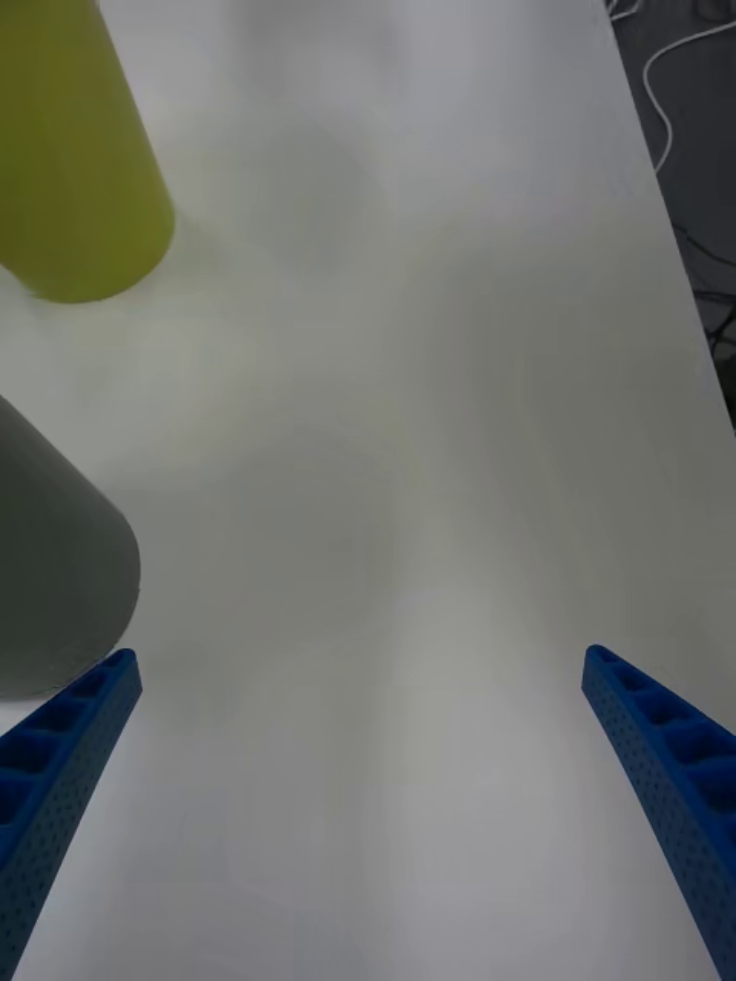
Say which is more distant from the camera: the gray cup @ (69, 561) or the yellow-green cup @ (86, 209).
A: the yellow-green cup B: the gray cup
A

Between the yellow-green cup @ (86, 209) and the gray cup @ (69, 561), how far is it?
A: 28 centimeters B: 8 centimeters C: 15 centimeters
A

